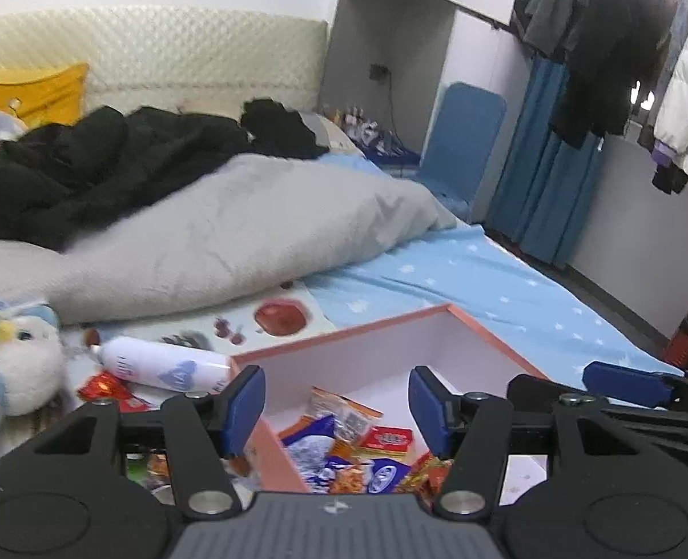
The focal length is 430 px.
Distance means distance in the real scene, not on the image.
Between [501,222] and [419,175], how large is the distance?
2.872 ft

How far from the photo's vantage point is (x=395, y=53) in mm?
2068

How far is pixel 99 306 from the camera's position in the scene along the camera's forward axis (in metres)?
0.558

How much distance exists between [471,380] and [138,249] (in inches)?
22.09

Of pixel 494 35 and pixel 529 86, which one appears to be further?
pixel 529 86

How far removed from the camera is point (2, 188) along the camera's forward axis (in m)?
0.570

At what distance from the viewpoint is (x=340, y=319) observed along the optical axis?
721mm

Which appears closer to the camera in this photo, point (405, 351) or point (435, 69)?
point (405, 351)

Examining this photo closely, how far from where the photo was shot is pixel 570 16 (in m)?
1.244

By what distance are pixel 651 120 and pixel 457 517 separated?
1.579 meters

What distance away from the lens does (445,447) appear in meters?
0.102

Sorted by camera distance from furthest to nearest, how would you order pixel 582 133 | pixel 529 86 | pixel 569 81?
pixel 529 86 → pixel 582 133 → pixel 569 81

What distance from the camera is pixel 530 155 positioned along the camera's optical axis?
233.2 centimetres

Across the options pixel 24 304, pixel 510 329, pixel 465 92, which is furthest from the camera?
pixel 465 92

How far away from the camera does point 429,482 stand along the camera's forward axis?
42.6 centimetres

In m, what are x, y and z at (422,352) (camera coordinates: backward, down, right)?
(-0.630, 0.109, 0.118)

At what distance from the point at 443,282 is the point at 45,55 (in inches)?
69.07

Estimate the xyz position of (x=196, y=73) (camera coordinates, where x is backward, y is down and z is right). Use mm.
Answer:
(-1670, -921, -659)

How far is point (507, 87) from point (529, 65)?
0.237 m

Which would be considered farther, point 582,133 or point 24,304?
point 582,133

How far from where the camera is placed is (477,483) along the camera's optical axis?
0.216ft

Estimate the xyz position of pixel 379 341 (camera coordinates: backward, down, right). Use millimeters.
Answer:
(-559, 82, 47)

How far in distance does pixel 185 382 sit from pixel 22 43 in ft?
5.595
